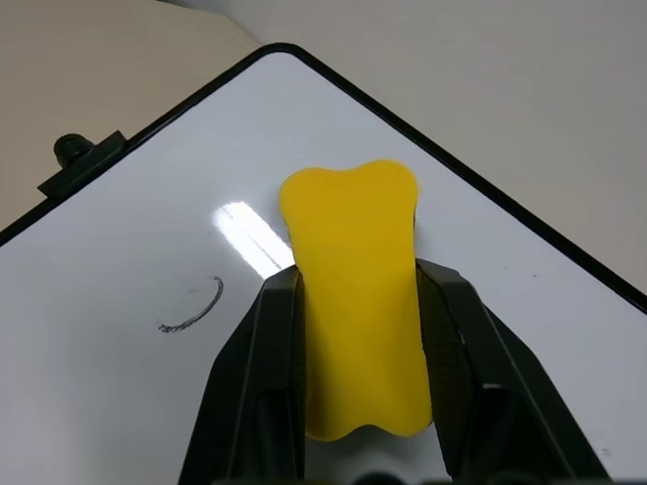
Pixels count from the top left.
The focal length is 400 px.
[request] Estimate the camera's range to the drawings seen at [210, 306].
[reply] 0.12 m or so.
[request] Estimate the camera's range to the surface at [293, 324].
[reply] 0.07 m or so.
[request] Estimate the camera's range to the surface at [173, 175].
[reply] 0.13 m or so.
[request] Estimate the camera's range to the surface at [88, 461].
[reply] 0.10 m or so.
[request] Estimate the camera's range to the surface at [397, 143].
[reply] 0.13 m or so.
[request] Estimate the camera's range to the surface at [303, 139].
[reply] 0.14 m or so.
